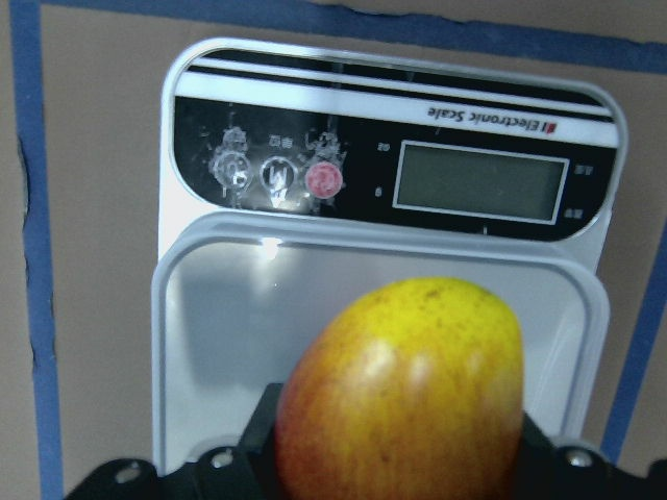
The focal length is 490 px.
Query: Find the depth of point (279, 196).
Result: 0.156 m
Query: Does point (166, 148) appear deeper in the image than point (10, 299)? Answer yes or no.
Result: No
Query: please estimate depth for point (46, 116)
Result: 0.170 m
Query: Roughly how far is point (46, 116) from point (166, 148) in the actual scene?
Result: 0.053 m
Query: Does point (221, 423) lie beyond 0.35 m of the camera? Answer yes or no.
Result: No
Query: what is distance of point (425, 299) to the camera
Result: 0.124 m
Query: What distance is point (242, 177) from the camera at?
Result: 0.155 m
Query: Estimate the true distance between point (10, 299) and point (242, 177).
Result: 0.112 m
